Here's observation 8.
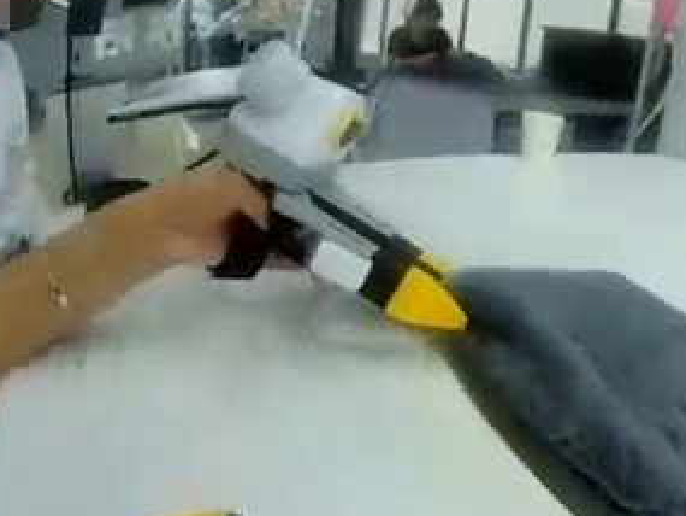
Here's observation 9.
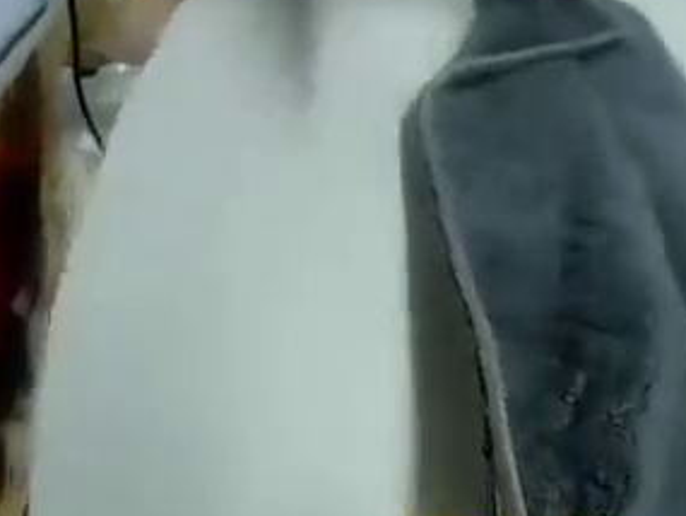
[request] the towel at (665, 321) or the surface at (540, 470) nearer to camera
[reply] the surface at (540, 470)
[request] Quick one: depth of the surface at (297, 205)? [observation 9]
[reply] around 8.8 in
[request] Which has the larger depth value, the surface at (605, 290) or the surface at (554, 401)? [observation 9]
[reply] the surface at (605, 290)
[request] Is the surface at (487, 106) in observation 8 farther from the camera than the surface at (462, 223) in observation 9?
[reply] yes
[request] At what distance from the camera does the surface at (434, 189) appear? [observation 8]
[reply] around 25.5 in
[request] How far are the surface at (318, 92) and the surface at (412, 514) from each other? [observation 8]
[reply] around 9.0 in
